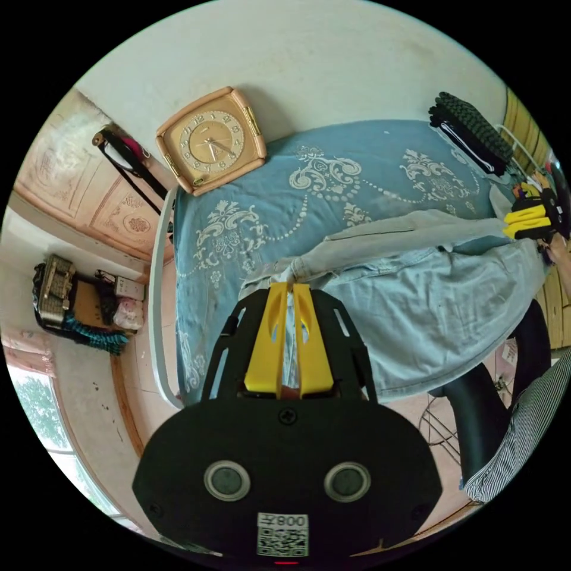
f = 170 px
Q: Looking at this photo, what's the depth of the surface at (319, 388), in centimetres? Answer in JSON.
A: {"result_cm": 6.1}
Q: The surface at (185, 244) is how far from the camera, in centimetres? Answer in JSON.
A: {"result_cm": 58.3}
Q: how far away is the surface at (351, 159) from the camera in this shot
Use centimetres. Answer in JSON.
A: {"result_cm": 47.9}
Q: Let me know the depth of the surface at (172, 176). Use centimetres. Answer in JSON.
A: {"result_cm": 59.6}
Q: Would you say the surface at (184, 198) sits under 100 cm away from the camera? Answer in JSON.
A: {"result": true}
